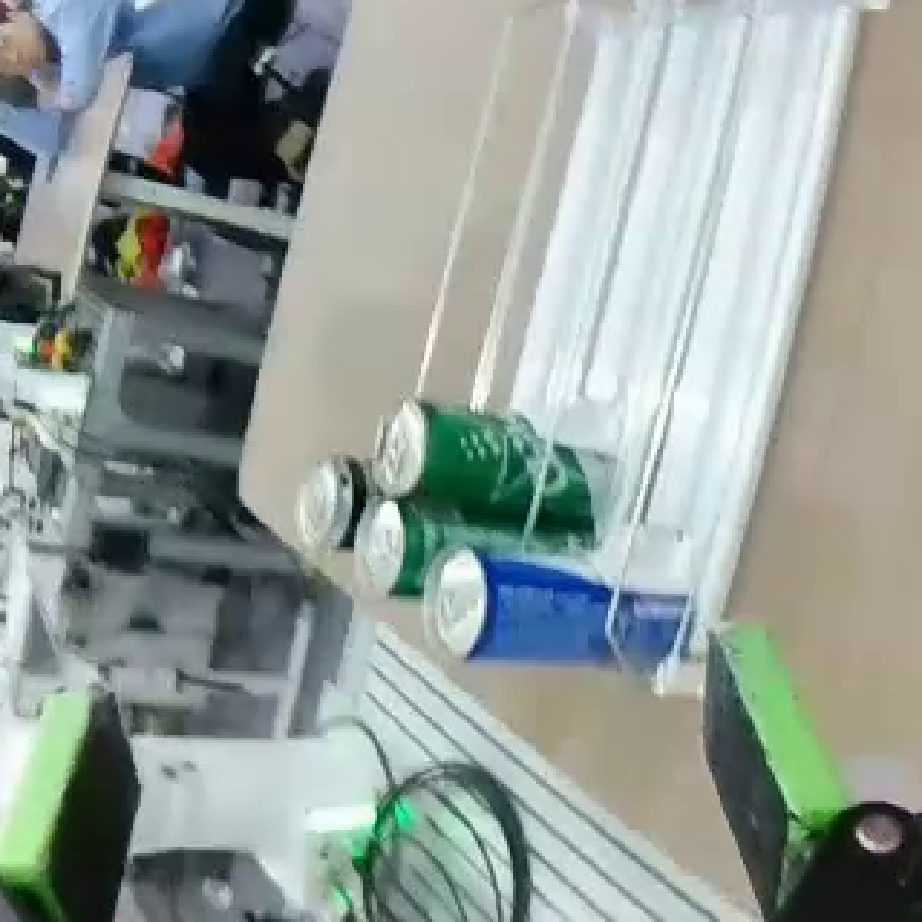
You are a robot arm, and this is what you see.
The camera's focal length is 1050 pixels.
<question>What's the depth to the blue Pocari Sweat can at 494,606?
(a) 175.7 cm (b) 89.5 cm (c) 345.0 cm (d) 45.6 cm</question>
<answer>(d)</answer>
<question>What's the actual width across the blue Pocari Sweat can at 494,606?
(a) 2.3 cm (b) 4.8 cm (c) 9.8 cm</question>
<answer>(b)</answer>
